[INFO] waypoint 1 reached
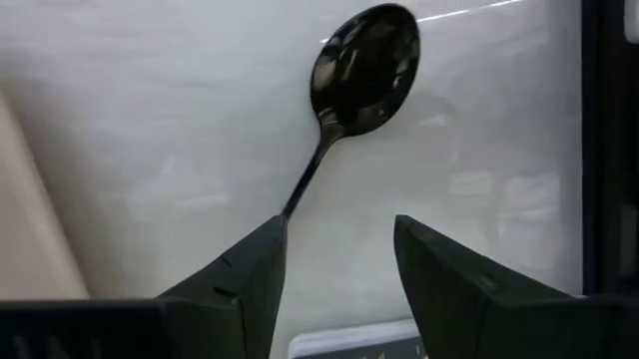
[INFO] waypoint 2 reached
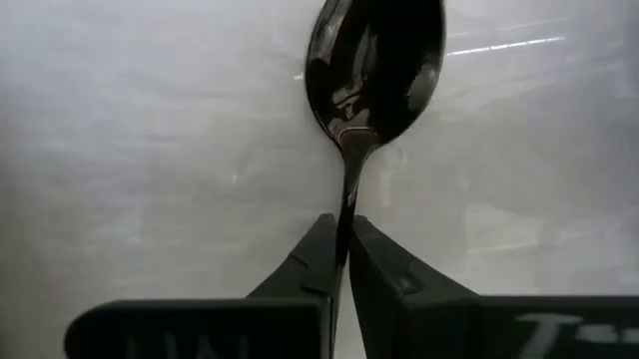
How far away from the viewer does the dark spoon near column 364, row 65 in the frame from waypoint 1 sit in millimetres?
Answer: The dark spoon near column 364, row 65 in the frame from waypoint 1 is at a depth of 126 mm.
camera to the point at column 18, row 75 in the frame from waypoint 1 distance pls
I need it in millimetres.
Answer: Along the camera's viewing axis, the point at column 18, row 75 in the frame from waypoint 1 is 147 mm out.
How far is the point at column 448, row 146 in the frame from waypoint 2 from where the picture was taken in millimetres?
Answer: As far as I can tell, the point at column 448, row 146 in the frame from waypoint 2 is 111 mm from the camera.
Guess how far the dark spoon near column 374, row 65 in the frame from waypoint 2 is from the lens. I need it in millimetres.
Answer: The depth of the dark spoon near column 374, row 65 in the frame from waypoint 2 is 99 mm.
